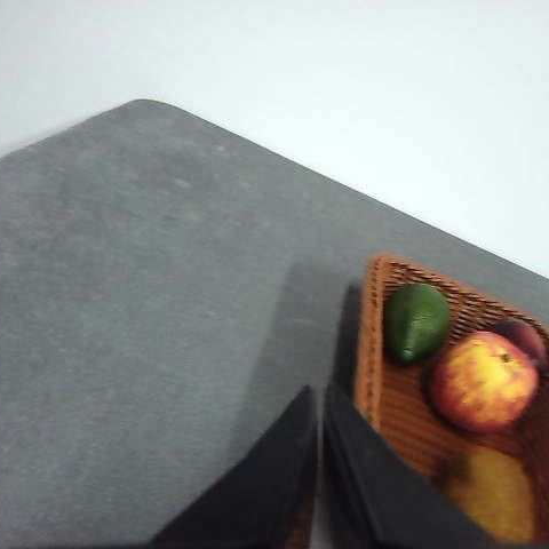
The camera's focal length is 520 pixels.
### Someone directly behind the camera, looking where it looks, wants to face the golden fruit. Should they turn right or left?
Right.

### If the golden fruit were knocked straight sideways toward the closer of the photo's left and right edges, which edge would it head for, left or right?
Right.

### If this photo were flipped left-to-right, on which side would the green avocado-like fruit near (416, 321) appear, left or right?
Left.

